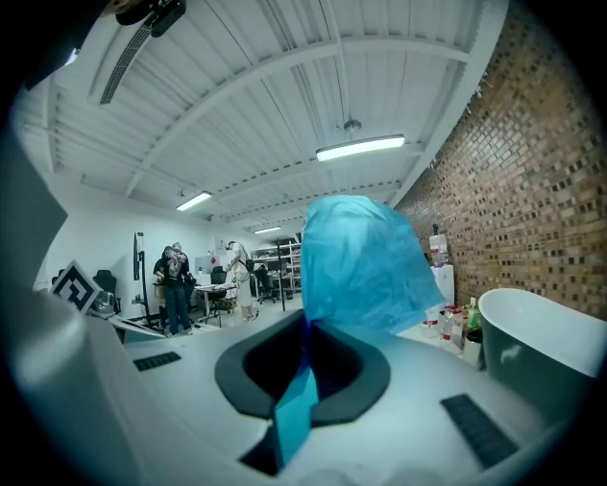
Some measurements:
Q1. Need depth of point (419, 136) from the camera. Round it.
A1. That's 155 cm.

Q2. If I'm looking through this camera, how far away is point (290, 140)? Round it.
A2. 180 cm from the camera.

Q3. Is point (358, 133) farther from the camera than point (188, 170)?
A3. No.

Q4. I want to know how far point (208, 143) is from point (419, 136). Round it.
A4. I'd say 316 cm.

Q5. Depth estimate for point (208, 143), please. Round it.
A5. 158 cm.

Q6. Calculate the distance from point (358, 133) to point (219, 182). Round it.
A6. Somewhere around 265 cm.

